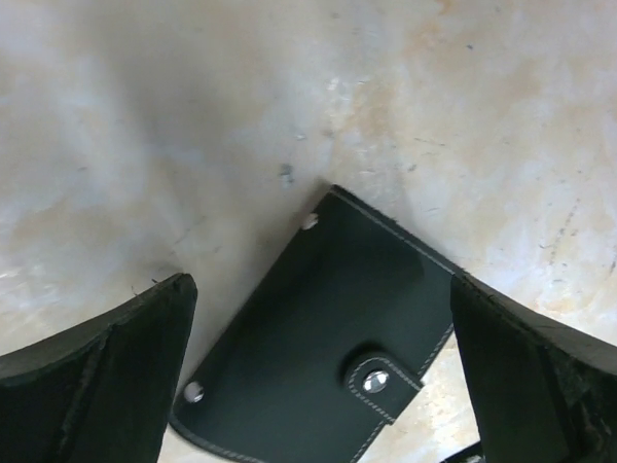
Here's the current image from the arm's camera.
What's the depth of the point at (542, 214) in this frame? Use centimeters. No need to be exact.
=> About 19 cm.
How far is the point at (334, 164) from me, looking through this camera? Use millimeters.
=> About 159 mm.
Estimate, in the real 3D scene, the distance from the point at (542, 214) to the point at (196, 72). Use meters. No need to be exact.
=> About 0.15 m.
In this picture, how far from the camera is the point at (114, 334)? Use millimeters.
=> About 95 mm.
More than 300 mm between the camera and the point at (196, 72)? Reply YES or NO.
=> NO.
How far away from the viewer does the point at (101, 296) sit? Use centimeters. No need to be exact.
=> About 15 cm.
